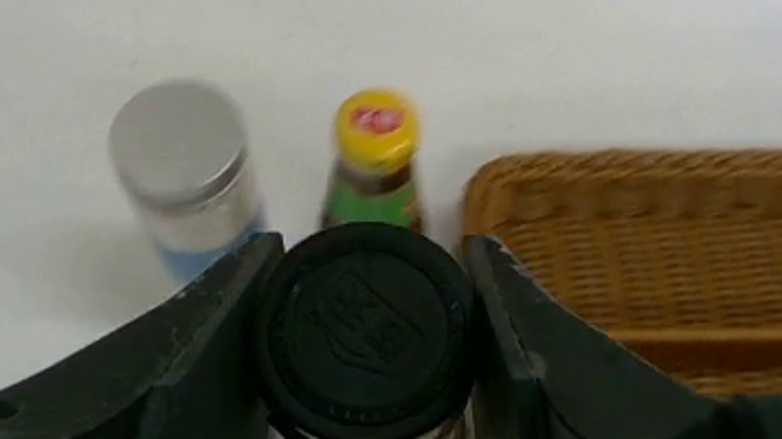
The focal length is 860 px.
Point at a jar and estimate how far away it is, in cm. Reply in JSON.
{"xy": [181, 159], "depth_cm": 36.1}
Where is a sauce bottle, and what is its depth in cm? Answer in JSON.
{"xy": [363, 306], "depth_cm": 11.0}
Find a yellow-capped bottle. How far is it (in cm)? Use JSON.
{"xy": [374, 159], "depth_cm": 32.3}
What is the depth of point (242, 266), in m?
0.125
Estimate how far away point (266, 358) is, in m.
0.108
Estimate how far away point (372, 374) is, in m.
0.105
